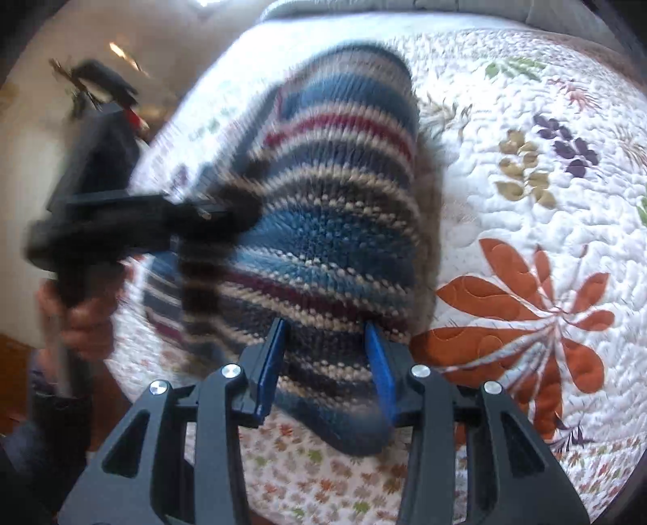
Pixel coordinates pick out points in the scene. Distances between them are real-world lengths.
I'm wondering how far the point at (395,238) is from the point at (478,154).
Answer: 132 mm
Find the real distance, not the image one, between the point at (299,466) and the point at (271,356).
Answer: 136 mm
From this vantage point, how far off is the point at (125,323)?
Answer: 384 mm
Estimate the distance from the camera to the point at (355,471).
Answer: 135 mm
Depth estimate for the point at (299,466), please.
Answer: 151 mm
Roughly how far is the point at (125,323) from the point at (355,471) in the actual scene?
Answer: 498 mm
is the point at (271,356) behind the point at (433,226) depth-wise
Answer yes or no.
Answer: no
